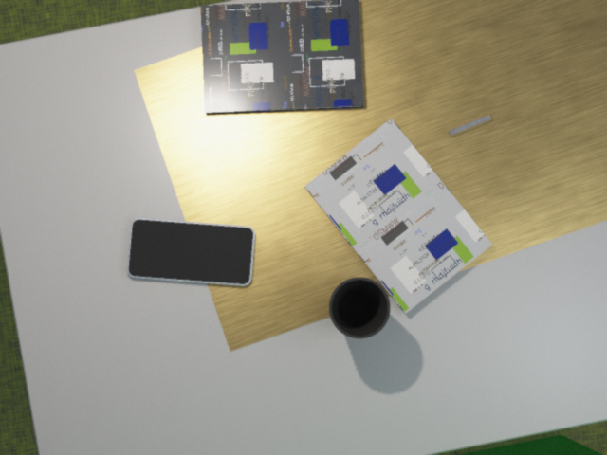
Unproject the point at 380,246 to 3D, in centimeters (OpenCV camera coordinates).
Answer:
(9.0, 2.3, 132.9)

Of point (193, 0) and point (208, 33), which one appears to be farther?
point (193, 0)

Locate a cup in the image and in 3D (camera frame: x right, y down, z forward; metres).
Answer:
(359,307), at (0.066, 0.093, 1.333)

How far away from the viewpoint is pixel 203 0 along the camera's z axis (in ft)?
7.634

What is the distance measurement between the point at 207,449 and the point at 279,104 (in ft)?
1.344

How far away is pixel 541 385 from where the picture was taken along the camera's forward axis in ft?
4.367

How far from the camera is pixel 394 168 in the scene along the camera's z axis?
1336mm

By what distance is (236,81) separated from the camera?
1342 millimetres

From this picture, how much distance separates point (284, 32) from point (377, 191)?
21.8 centimetres

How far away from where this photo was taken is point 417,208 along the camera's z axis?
1333mm

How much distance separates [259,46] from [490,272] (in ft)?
1.243

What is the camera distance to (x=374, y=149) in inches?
52.67

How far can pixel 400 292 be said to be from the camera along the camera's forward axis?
1.326 m

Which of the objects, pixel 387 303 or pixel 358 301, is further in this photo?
pixel 358 301

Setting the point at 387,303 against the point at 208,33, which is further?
the point at 208,33

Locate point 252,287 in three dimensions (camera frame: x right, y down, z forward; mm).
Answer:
(-59, 70, 1339)

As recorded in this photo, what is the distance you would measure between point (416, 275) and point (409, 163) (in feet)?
0.429

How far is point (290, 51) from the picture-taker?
134.5 centimetres
